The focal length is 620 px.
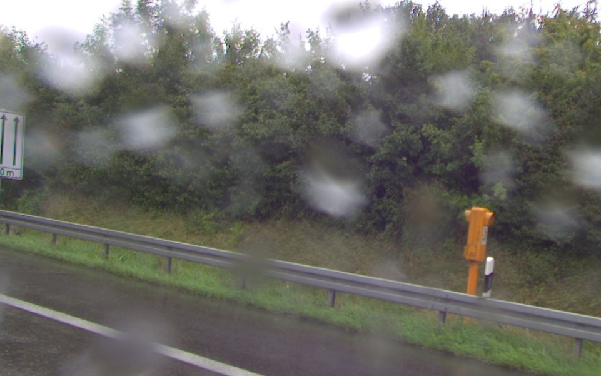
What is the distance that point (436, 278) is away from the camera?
12886mm

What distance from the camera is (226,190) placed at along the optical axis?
18.5m

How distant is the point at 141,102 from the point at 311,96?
555 centimetres

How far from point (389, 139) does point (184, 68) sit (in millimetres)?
7663

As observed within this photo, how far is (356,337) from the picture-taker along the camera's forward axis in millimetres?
9248

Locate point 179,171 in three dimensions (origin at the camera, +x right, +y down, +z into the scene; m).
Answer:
(-3.41, -0.43, 18.11)

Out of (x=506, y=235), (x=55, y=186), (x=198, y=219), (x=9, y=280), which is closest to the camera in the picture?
(x=506, y=235)

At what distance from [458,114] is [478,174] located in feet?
5.03

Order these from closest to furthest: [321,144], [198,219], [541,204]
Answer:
[541,204] < [321,144] < [198,219]

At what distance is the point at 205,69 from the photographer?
19656mm

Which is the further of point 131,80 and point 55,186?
point 55,186

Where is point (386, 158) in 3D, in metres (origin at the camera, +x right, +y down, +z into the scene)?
(1.97, -0.64, 13.95)

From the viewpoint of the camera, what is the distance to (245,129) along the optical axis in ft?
54.6

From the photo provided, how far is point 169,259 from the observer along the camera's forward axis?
12.7 m

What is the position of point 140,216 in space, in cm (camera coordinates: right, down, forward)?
(-480, 86, 1930)

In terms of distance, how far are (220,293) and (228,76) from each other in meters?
8.82

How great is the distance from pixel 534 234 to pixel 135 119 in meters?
12.4

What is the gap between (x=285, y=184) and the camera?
16.7m

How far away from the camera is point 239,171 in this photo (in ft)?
56.6

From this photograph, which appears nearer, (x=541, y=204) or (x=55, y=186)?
(x=541, y=204)

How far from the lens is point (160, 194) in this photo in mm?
19651

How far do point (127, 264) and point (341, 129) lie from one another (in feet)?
19.0

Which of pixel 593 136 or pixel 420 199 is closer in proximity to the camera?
pixel 593 136
